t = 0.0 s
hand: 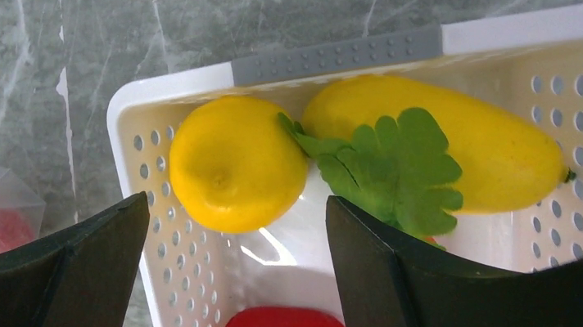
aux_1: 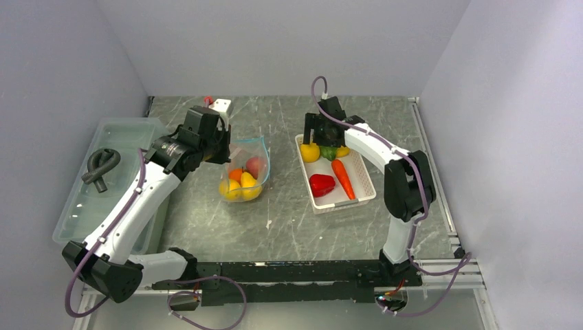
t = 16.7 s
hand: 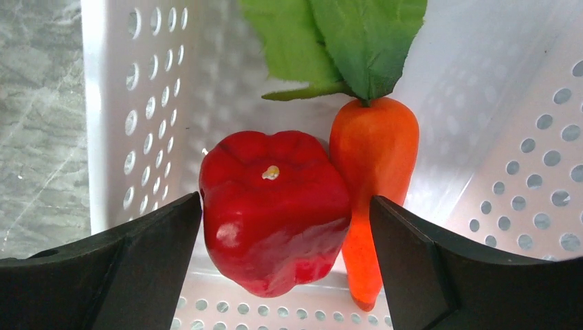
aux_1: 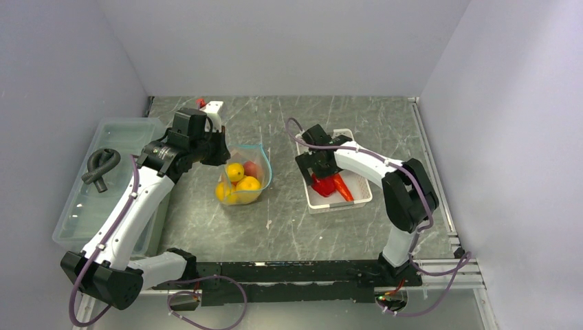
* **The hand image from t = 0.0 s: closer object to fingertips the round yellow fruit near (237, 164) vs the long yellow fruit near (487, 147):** The round yellow fruit.
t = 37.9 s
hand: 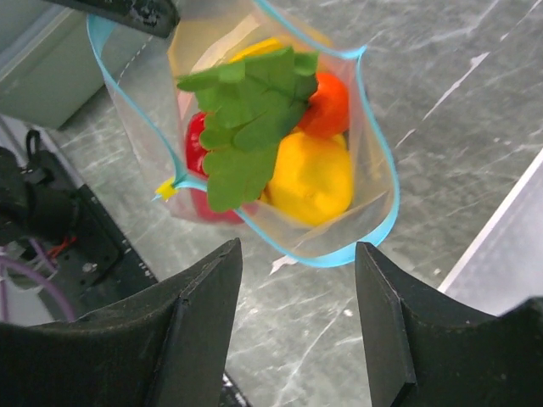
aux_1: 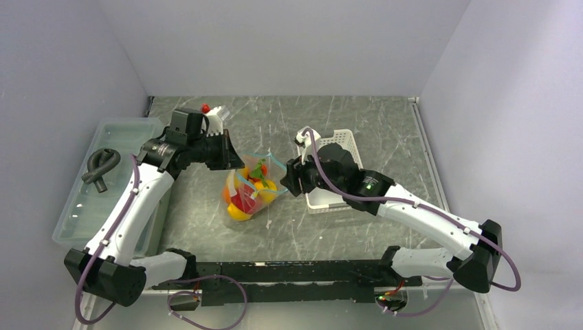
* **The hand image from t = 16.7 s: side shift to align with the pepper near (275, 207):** Left 0.3 cm.
